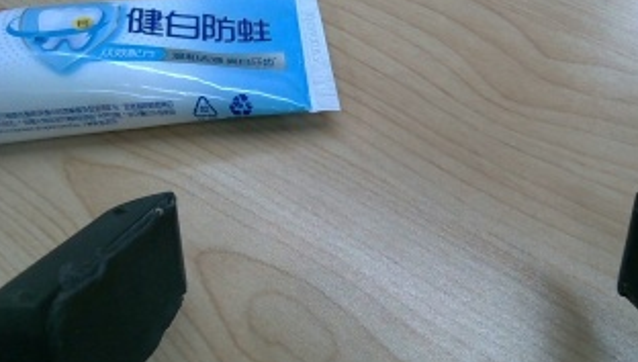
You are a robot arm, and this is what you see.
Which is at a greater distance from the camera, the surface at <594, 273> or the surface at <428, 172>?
The surface at <428, 172>.
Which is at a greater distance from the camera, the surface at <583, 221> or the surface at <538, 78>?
The surface at <538, 78>.
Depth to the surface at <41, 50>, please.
~5.1 in.
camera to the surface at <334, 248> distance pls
~4.7 in.
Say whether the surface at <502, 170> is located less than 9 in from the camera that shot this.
Yes.
